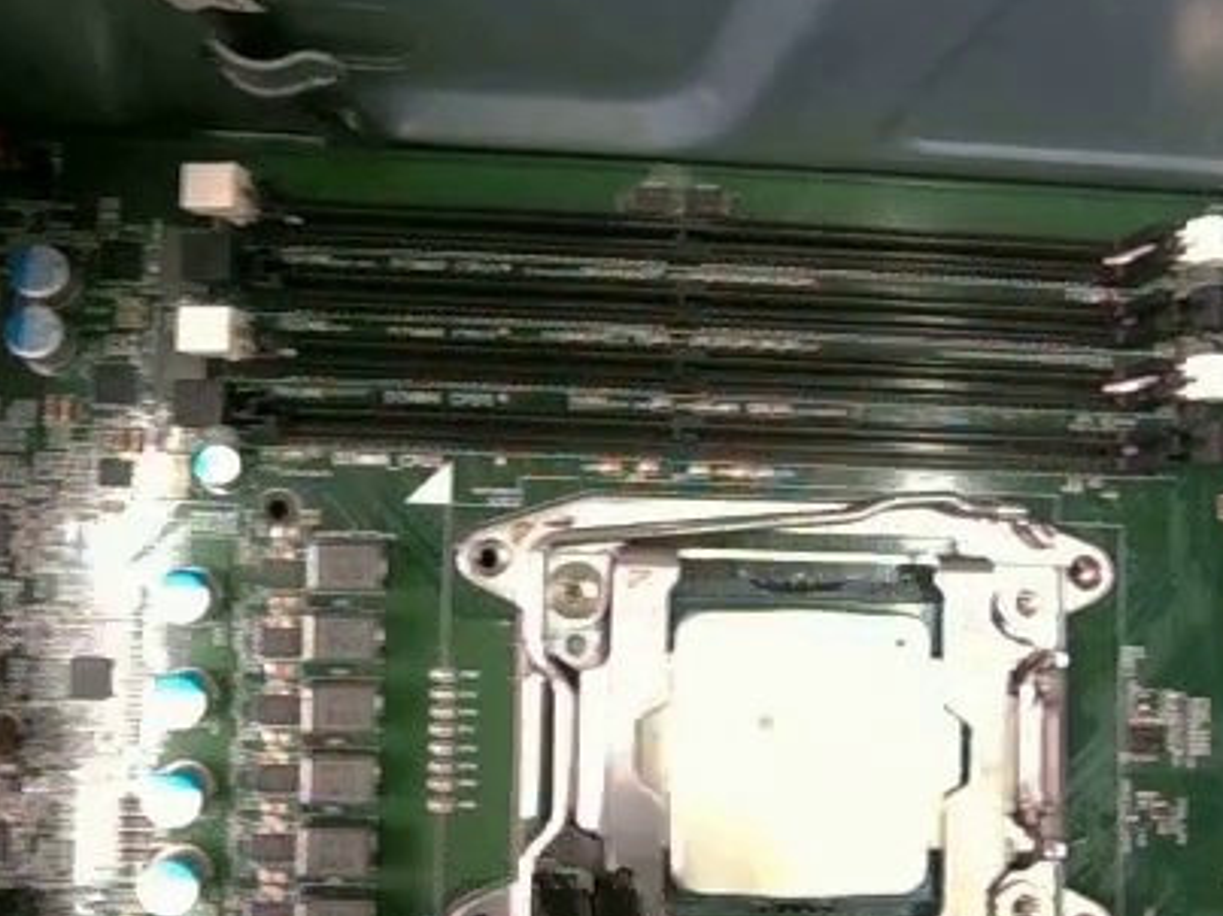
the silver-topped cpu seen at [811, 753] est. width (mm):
47
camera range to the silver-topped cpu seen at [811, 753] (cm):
18
